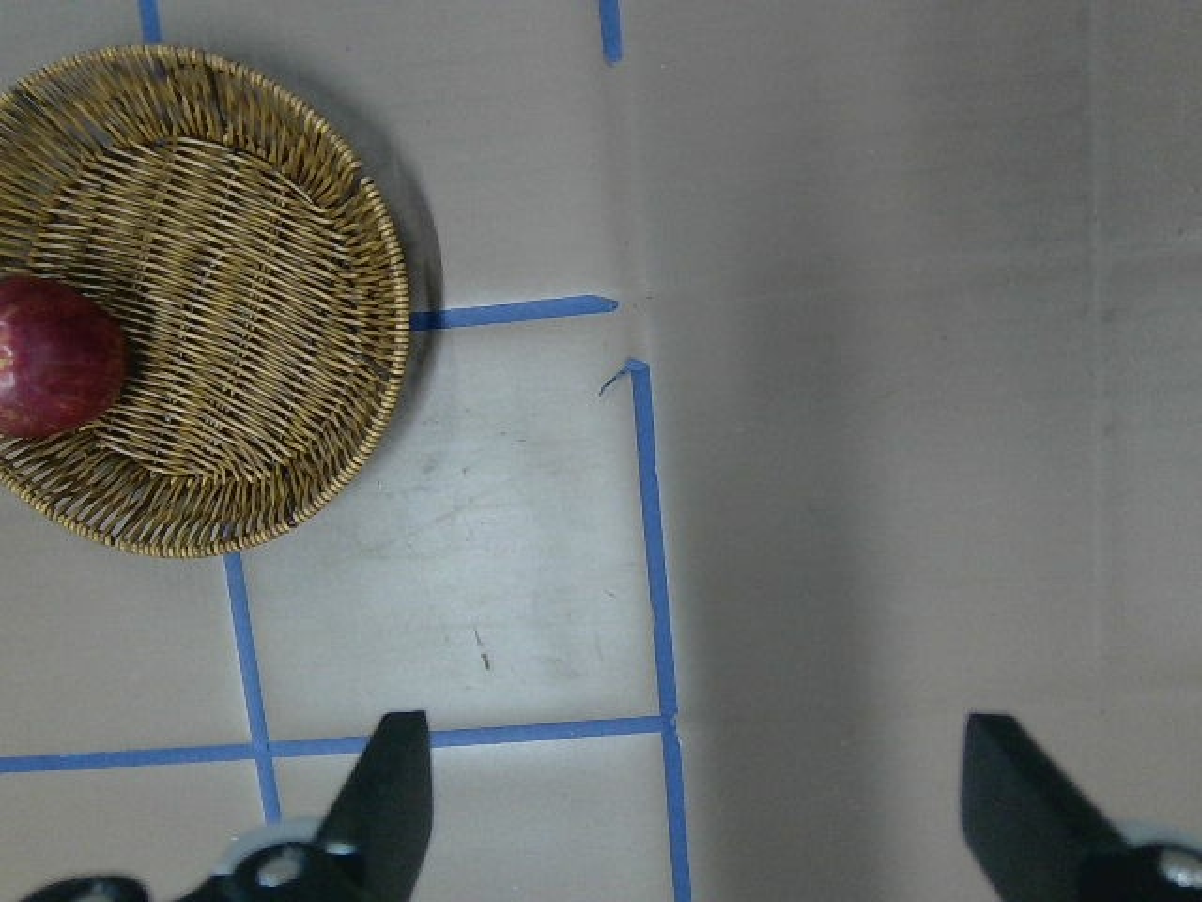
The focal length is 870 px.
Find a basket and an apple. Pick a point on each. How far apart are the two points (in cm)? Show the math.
Basket: at (173, 186), depth: about 45.2 cm
Apple: at (61, 342), depth: about 41.5 cm
Gap across the image: about 9.3 cm
Depth gap = 45.2 - 41.5 = 3.7 cm
Straight-line distance = sqrt(gap across the image^2 + depth gap^2) = sqrt(9.3^2 + 3.7^2) = 10.0 cm
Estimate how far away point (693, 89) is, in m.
0.442
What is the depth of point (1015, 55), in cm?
43.5
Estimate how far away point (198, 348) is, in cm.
46.6
